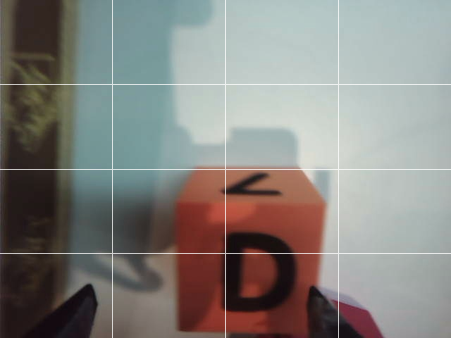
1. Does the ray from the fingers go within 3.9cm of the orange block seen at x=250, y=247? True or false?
True
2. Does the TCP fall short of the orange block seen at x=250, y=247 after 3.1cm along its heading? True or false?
False
